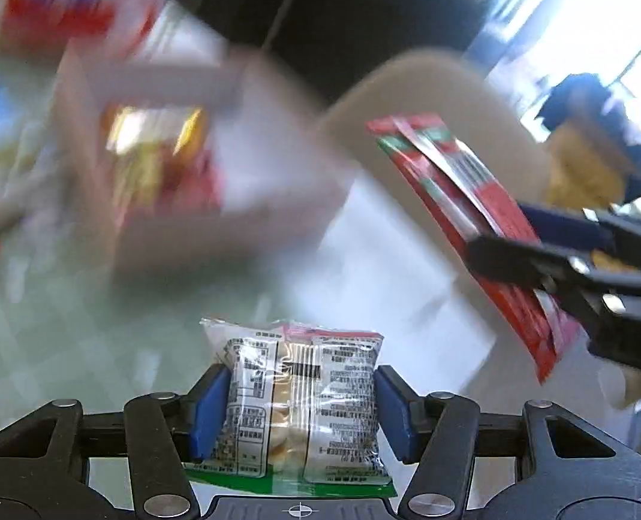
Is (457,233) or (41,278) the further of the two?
(41,278)

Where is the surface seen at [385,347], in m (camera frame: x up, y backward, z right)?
(-0.071, -0.360, 0.053)

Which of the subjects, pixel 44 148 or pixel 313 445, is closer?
pixel 313 445

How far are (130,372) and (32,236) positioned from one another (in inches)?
4.78

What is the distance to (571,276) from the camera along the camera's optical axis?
14.5cm

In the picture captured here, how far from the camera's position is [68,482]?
0.191ft

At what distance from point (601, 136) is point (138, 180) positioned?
2.226 meters

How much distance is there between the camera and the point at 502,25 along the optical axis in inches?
70.14

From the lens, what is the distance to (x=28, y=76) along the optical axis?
363 millimetres

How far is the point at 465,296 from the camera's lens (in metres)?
0.443

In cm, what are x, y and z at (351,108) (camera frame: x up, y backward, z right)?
(28.1, -79.8, 5.9)

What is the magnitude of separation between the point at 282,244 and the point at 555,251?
246 millimetres

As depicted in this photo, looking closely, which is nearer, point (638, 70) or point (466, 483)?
point (466, 483)

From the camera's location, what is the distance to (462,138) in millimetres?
713

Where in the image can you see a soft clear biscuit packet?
(297, 399)

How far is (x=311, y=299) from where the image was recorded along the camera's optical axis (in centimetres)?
35.5

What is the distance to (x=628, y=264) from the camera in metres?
0.191

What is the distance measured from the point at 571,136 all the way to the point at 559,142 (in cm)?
8.7
